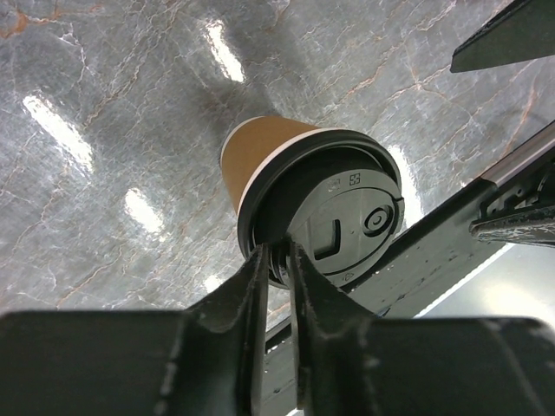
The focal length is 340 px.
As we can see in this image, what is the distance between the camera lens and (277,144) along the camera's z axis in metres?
0.162

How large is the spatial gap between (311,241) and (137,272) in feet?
0.513

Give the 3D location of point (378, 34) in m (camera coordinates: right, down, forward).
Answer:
(0.069, -0.127, 0.244)

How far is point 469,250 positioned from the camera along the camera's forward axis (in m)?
0.413

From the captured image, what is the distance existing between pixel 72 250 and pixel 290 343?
0.228 m

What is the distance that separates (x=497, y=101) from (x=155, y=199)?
32.4 cm

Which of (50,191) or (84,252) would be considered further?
(84,252)

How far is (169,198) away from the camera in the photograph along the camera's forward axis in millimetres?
236

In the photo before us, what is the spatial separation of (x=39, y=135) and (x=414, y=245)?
34.3 centimetres

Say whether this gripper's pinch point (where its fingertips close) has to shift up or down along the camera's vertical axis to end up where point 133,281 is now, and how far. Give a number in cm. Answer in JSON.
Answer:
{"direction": "down", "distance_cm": 3.5}

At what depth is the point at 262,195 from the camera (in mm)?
146

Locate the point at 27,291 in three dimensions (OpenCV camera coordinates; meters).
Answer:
(-0.170, 0.055, 0.224)

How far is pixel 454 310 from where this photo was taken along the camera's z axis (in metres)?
0.472

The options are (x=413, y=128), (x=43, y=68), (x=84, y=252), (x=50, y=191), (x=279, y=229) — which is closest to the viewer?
(x=279, y=229)

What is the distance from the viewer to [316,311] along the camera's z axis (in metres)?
0.079

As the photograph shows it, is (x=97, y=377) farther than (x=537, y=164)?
No

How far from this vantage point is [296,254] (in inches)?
5.11

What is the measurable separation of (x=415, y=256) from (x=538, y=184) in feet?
0.565

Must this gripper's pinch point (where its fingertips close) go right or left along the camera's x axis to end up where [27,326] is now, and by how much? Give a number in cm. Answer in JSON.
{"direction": "left", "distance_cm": 2.4}

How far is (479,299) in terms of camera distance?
0.489 meters

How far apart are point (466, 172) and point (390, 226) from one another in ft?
0.753

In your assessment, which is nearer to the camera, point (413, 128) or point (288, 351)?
point (413, 128)

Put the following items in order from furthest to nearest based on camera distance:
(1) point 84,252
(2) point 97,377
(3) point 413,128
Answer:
(3) point 413,128
(1) point 84,252
(2) point 97,377

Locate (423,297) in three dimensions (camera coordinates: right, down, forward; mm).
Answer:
(175, 110, 419)

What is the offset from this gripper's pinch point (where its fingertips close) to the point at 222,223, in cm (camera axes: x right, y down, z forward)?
(-4.4, -0.8, 11.2)

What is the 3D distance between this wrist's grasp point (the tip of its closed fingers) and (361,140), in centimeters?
6.2

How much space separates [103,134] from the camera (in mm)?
202
